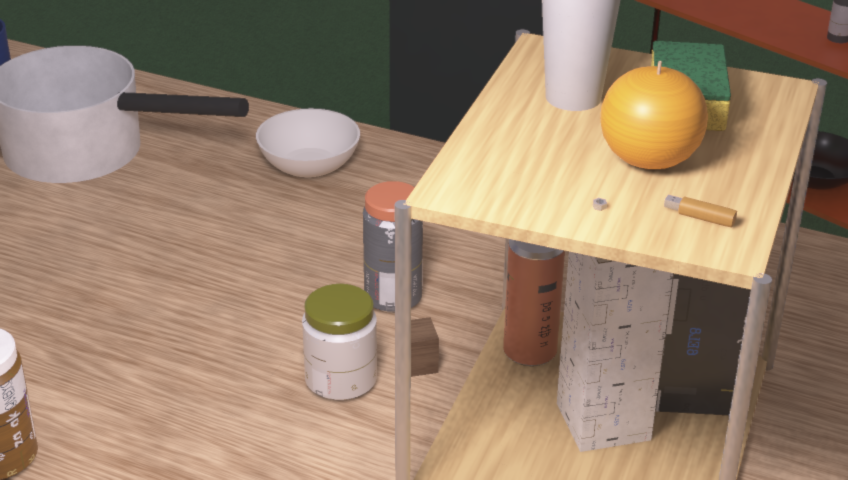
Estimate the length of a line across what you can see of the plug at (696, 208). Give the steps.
Physical size ≈ 5.4 cm
Endpoints: (664, 200), (735, 219)
Size in pixels = √((735 - 664)² + (219 - 200)²) = 73 px
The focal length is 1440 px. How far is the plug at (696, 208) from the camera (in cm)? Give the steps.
Depth = focal length × physical size / size in pixels = 1440 × 5.4 / 73 = 106.5 cm
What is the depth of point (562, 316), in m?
1.464
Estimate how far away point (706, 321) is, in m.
1.280
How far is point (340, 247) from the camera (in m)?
1.582
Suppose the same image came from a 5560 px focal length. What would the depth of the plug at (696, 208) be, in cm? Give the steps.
Depth = focal length × physical size / size in pixels = 5560 × 5.4 / 73 = 411.3 cm
